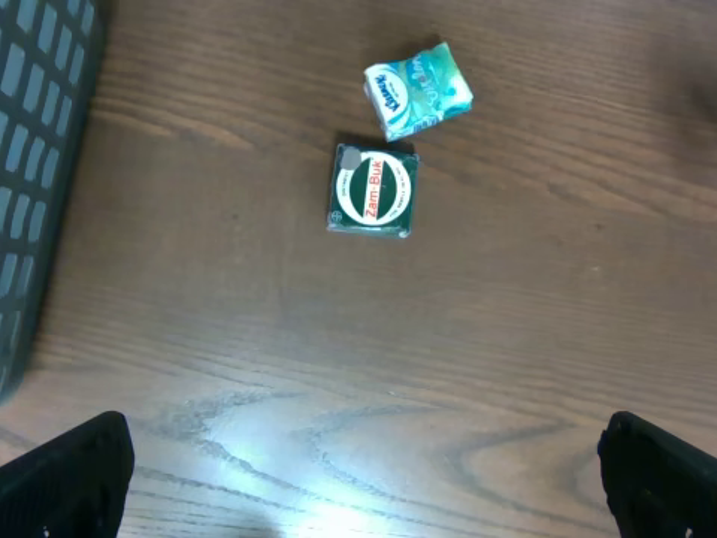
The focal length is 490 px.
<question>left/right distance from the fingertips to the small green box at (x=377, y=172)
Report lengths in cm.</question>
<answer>1.1 cm to the right.</answer>
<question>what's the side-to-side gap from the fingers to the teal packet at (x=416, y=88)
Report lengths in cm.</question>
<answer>3.9 cm to the right.</answer>
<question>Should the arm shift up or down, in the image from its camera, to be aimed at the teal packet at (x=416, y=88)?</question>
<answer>Up.</answer>
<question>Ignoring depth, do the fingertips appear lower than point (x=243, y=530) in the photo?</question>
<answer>No.</answer>
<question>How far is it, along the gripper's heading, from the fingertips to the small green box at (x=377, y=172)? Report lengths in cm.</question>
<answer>Approximately 28.7 cm.</answer>
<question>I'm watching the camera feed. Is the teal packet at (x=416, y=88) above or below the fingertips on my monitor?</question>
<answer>Above.</answer>
